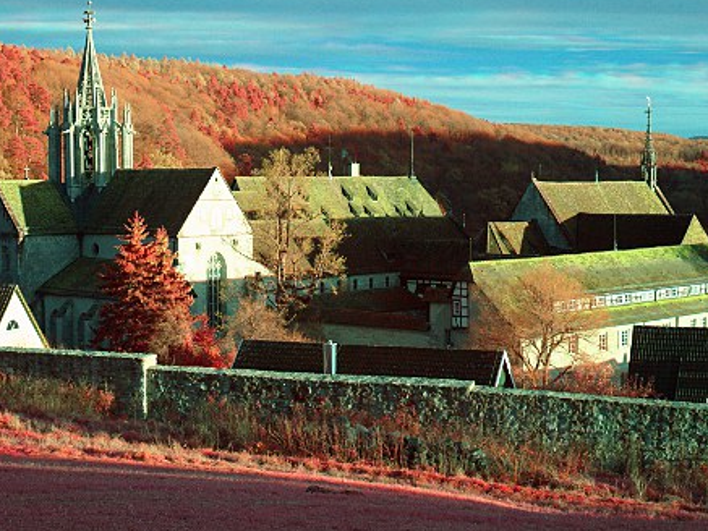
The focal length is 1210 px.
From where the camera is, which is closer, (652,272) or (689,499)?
(689,499)

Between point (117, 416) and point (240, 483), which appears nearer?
point (240, 483)

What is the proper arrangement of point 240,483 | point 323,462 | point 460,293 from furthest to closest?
1. point 460,293
2. point 323,462
3. point 240,483

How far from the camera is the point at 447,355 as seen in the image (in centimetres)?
2680

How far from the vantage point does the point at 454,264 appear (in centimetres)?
6443

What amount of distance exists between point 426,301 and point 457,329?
240 inches

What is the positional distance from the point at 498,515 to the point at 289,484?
8.21 ft

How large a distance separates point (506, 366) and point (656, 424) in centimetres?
1027

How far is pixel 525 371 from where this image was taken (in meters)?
41.9

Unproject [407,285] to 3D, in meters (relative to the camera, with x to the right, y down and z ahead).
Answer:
(2.95, 1.12, 66.68)

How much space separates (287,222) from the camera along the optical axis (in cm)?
5920

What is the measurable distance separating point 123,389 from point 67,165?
43.7 m

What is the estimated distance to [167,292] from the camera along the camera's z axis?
44.4 m

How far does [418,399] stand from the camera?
18179 mm

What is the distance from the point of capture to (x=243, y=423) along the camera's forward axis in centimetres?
1829

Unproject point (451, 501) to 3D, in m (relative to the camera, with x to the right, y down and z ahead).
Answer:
(1.09, 2.64, 13.49)

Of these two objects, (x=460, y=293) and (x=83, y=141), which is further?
(x=83, y=141)

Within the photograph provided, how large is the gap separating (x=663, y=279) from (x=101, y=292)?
27.1 metres

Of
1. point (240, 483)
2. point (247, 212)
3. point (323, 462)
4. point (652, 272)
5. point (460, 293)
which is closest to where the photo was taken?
point (240, 483)

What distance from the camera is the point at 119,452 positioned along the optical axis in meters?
15.7

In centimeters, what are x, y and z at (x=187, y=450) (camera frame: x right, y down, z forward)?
(-231, 256, 1668)

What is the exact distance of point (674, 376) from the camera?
3308 cm

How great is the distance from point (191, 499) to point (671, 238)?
210 feet
